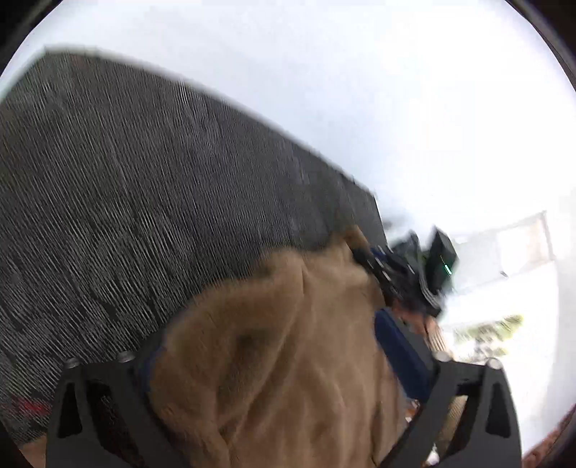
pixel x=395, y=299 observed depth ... 345 millimetres
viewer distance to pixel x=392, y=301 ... 351 millimetres
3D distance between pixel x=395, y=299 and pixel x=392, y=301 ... 7 millimetres
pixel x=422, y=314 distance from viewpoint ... 318 millimetres
